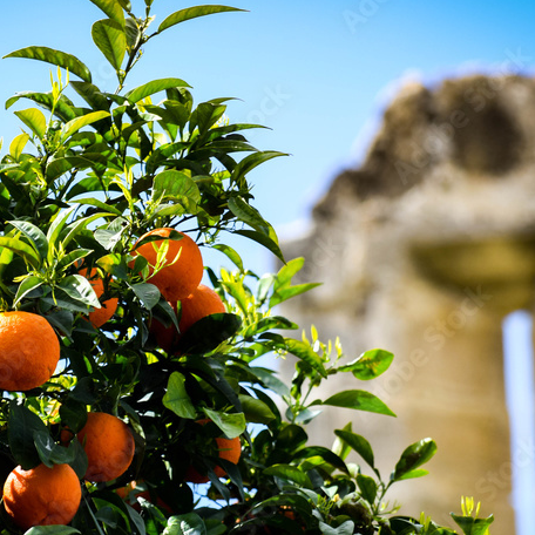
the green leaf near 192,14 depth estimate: 1.6 m
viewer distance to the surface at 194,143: 1.6 m
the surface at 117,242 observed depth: 1.5 m
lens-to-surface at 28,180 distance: 1.6 m
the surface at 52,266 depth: 1.5 m
